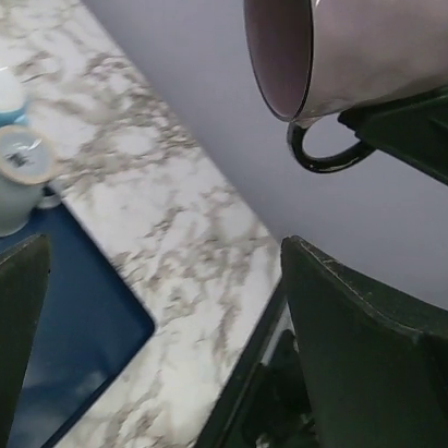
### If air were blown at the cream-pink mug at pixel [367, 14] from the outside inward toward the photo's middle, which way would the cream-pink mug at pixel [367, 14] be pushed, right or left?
Left.

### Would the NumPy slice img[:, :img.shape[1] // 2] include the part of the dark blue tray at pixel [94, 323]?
Yes.

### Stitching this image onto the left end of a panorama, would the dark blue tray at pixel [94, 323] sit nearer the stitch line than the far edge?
No.

